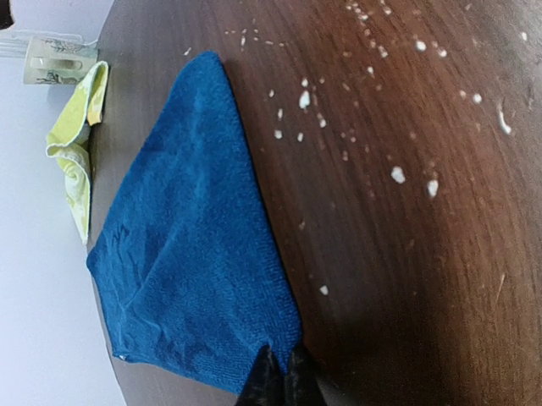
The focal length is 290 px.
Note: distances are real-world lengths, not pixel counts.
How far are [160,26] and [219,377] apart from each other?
24.5 cm

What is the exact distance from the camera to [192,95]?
0.124 metres

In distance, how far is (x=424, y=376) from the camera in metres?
0.063

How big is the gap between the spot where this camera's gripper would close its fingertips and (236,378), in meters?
0.038

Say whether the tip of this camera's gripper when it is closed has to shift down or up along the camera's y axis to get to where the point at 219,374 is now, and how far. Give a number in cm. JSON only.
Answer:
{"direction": "down", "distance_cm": 2.8}

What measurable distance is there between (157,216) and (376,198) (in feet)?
0.412

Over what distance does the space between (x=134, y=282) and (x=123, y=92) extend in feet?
0.611

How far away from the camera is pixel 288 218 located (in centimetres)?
9.6

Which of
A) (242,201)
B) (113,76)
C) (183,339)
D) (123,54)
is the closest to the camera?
(242,201)

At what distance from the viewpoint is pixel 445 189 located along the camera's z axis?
6.0 centimetres

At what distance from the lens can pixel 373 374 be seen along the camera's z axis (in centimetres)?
7.4

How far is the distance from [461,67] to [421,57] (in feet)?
0.038

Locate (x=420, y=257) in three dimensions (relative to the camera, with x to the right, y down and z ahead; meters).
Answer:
(0.036, 0.012, 0.065)

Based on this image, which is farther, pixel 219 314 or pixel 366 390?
pixel 219 314

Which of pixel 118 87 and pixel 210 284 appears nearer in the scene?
pixel 210 284

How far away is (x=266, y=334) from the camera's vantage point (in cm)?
9.8

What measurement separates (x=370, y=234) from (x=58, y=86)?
0.711m

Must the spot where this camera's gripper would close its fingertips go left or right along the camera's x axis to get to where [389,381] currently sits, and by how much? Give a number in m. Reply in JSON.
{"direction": "right", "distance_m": 0.032}

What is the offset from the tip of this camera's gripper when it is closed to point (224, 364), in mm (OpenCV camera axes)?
(-26, 19, 26)

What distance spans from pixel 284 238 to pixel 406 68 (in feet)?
0.217

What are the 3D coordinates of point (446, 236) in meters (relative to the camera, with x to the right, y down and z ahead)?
(0.041, 0.006, 0.060)

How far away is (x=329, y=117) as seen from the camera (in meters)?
0.082

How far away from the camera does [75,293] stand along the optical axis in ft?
1.327

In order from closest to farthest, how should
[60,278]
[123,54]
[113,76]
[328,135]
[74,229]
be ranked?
[328,135]
[123,54]
[113,76]
[60,278]
[74,229]

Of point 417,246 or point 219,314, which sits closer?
point 417,246

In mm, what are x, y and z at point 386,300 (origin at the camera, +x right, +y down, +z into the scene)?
(30, 24, 72)

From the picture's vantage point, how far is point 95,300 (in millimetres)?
425
